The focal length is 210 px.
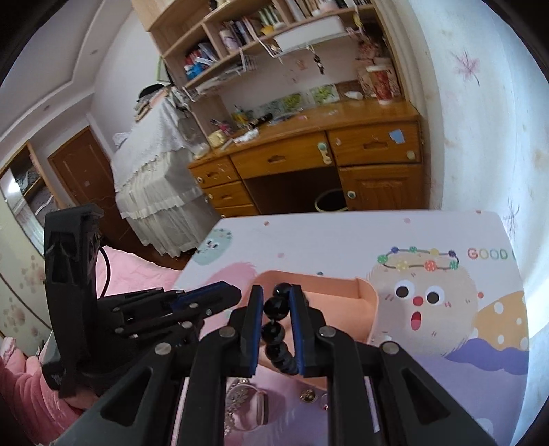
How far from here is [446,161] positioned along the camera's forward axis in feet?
0.983

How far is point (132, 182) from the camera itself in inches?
59.82

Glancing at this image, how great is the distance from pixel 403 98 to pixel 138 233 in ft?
8.861

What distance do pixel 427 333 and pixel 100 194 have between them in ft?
12.459

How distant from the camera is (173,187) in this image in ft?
3.922

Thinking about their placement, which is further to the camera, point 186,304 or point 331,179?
point 331,179

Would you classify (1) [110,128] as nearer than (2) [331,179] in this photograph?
No

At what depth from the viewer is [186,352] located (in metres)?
0.068

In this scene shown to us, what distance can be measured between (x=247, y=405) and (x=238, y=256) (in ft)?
0.954

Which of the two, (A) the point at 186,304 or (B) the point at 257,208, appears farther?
(B) the point at 257,208

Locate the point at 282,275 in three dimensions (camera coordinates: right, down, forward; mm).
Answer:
(10, 56, 297)

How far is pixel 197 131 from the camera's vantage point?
1.222 m

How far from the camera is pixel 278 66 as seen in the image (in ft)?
3.141

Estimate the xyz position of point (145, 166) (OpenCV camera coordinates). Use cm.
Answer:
(-99.1, -53.1, 132.0)

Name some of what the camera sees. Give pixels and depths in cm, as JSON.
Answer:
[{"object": "tray", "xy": [369, 309], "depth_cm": 23.7}, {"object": "beads", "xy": [275, 316], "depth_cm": 11.7}]

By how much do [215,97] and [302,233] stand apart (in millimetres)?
1351

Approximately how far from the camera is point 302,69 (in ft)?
3.052

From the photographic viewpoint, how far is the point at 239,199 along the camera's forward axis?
116.6 centimetres
